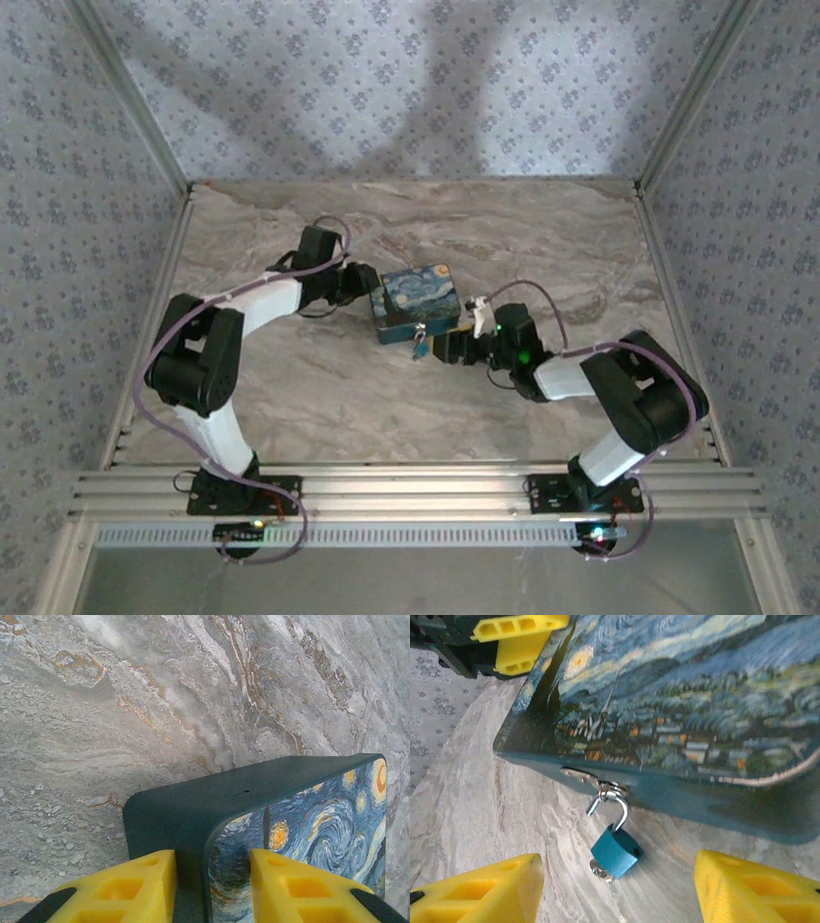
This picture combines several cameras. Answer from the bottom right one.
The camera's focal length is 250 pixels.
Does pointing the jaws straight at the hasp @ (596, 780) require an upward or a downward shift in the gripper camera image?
up

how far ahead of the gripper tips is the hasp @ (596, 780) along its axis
31 mm

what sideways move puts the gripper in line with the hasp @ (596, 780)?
left 10 mm

